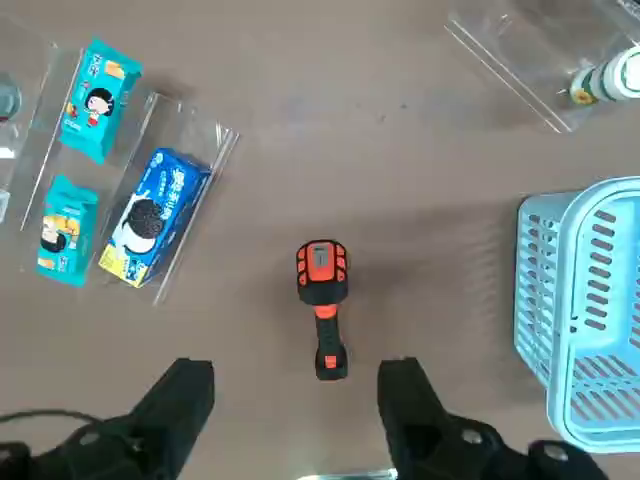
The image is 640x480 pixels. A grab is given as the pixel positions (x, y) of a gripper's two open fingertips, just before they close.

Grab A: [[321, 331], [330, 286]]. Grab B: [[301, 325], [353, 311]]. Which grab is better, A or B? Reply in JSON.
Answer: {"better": "B", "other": "too_narrow"}

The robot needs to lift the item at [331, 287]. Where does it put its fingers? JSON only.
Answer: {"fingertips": [[308, 314], [344, 310]]}

